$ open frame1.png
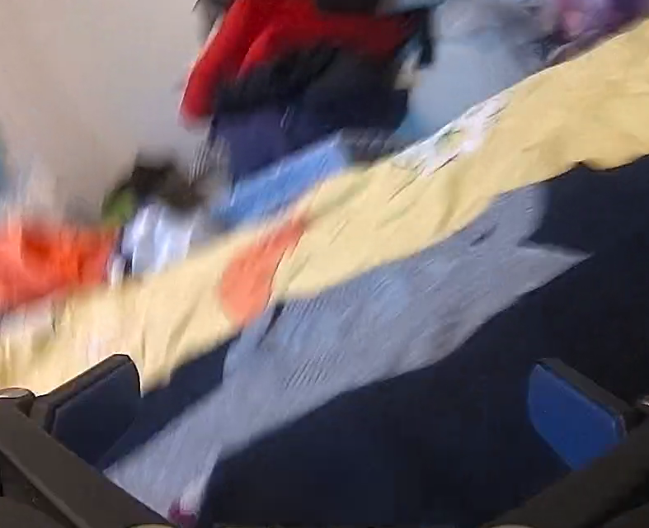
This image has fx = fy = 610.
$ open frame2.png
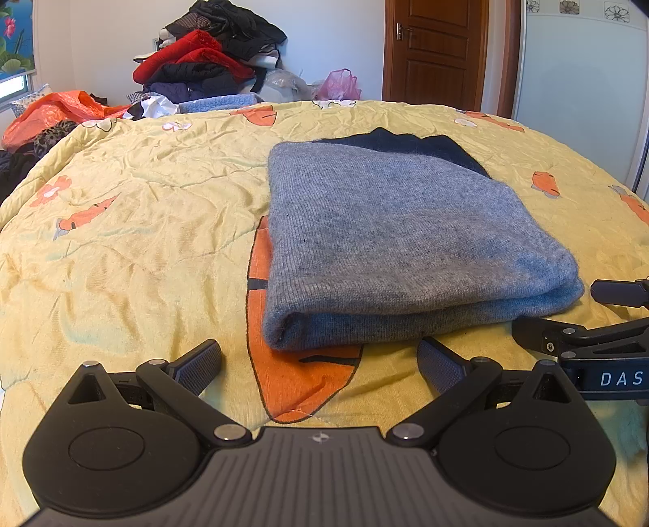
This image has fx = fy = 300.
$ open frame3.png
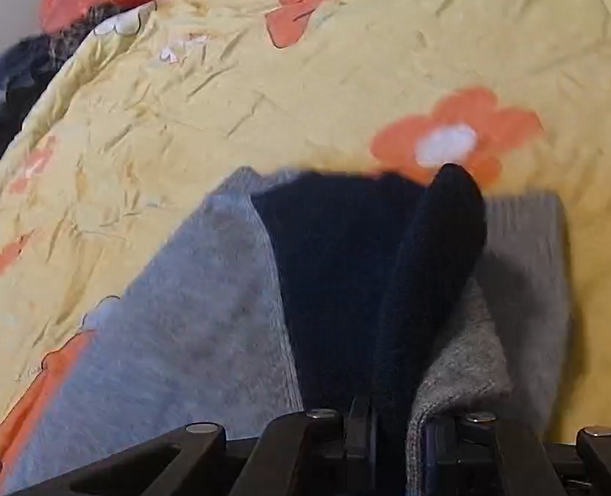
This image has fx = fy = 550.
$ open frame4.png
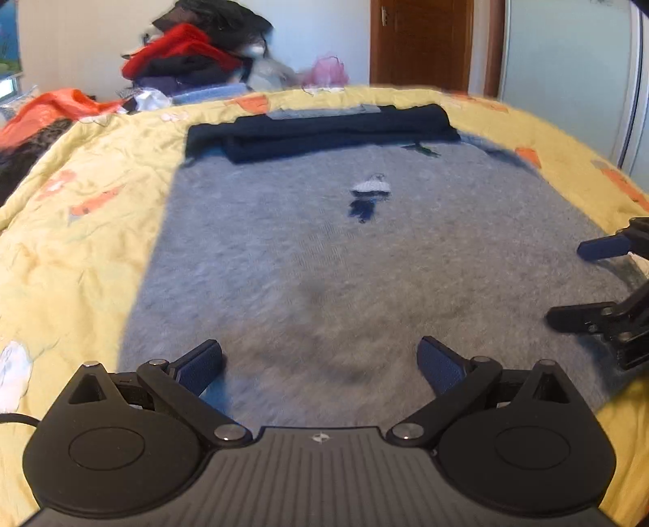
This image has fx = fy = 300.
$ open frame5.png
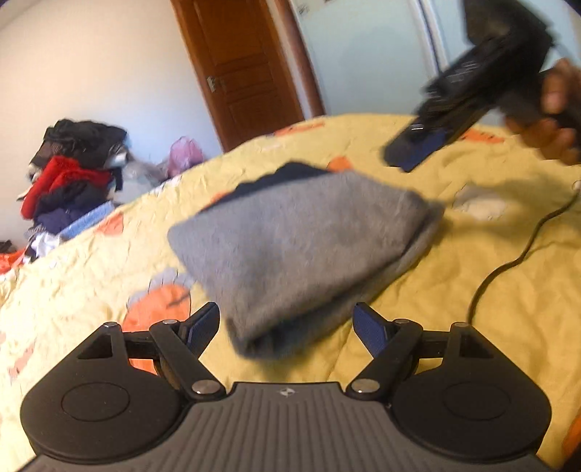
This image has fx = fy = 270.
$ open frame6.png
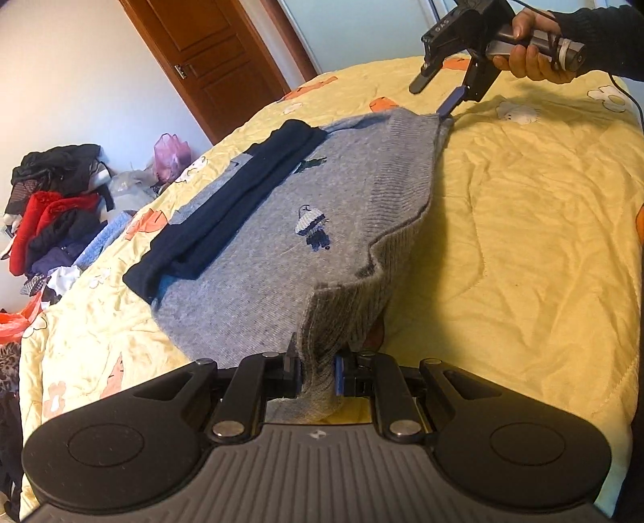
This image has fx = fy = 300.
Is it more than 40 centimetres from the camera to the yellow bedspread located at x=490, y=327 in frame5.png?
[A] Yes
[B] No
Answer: [B]
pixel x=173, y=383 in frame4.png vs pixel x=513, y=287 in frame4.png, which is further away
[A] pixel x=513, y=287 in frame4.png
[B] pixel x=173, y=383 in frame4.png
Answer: [A]
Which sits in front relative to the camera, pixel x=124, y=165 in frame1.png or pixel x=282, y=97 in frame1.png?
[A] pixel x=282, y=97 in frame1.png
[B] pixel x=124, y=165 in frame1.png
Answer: [A]
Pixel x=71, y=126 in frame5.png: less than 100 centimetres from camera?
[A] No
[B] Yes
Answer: [A]
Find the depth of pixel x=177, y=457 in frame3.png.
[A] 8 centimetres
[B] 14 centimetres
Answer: [A]
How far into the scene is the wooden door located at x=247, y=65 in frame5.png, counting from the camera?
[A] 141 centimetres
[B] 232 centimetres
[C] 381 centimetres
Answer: [B]
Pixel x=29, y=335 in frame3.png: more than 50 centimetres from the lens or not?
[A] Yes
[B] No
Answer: [B]
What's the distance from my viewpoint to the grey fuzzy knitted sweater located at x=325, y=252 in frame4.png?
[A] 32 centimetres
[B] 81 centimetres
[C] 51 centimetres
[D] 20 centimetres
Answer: [D]
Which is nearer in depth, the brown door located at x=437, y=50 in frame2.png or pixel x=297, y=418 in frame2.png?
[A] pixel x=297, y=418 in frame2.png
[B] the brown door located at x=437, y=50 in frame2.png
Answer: [A]
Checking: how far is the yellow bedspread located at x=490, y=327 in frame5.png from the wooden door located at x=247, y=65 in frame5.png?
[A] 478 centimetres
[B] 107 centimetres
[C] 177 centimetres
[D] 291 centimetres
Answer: [D]
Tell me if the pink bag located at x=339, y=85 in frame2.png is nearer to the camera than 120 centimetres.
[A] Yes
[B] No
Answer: [B]
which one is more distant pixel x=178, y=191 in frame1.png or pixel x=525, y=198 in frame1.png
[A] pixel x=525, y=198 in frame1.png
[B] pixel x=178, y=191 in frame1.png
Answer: [B]
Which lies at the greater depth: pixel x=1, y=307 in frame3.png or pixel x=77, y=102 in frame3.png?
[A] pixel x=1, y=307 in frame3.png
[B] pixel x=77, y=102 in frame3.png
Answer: [B]
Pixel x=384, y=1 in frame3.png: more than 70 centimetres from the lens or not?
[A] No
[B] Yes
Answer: [A]
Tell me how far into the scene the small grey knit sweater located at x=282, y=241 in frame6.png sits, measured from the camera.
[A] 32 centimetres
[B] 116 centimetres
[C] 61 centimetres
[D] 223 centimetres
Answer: [A]
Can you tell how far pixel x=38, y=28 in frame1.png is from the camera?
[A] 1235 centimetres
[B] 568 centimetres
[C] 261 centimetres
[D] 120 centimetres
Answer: [C]
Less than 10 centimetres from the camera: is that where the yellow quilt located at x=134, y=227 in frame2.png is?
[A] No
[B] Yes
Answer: [A]
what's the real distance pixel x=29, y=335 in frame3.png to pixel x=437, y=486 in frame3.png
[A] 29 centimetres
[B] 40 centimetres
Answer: [B]
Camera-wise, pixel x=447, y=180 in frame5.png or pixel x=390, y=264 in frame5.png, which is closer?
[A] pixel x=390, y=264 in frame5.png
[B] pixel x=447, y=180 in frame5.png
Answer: [A]
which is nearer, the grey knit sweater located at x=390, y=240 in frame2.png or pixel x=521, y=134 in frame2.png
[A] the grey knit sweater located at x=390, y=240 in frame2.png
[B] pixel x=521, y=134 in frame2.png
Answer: [A]
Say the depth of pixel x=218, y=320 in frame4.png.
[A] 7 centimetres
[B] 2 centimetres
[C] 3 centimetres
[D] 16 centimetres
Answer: [D]
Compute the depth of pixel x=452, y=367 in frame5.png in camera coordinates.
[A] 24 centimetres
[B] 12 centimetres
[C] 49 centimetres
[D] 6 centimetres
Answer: [D]
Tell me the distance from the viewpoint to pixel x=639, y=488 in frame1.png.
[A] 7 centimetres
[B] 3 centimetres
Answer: [A]
